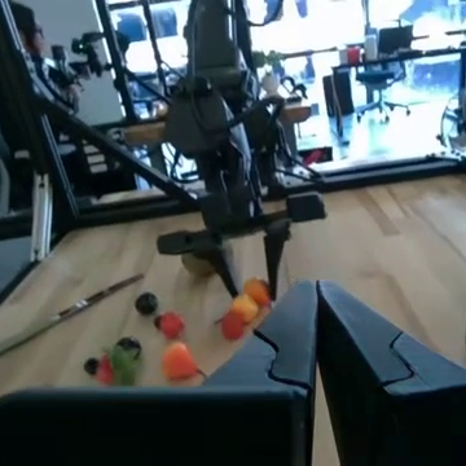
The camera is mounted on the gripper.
A grasp on the fruit near [179, 366] requires a jaw opening of about 0.027 m.
Comparing how far the berry near [148, 302] and the fruit near [179, 366] are from the camera, the nearer is the fruit.
